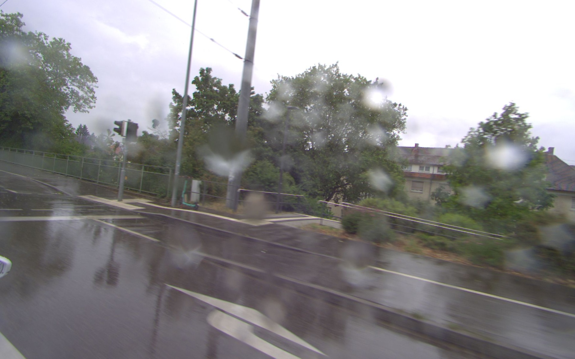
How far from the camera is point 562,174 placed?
41.1 metres

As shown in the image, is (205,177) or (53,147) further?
(53,147)

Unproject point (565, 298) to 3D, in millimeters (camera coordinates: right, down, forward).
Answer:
(5579, 2147, 5964)

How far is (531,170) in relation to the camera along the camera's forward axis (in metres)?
12.3

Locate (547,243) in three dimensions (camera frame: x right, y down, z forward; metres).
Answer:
(5.80, 1.20, 6.61)

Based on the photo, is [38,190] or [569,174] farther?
[569,174]

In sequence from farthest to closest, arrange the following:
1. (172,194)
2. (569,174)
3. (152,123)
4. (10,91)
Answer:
(569,174) > (10,91) > (152,123) > (172,194)

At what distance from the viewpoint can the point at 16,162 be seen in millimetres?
24253

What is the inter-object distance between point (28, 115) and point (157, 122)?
56.7 feet

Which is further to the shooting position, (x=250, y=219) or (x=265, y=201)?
(x=265, y=201)

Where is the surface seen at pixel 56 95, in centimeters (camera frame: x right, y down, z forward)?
(-2260, -860, 2873)

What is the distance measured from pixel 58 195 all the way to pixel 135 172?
3234 mm

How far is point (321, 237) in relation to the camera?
326 inches

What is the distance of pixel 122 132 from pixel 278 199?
6.73 meters

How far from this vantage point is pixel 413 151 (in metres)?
54.0

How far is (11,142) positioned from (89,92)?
8.57m

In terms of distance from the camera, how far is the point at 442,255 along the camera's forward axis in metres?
7.65

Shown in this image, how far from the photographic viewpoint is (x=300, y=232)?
8698mm

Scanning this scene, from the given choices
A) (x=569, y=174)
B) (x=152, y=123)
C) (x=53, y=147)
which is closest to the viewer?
(x=152, y=123)

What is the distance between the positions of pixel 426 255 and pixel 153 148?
51.0 ft

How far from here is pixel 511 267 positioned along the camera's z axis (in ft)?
22.4

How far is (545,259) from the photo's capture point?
6.61 m

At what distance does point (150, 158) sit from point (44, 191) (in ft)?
16.5
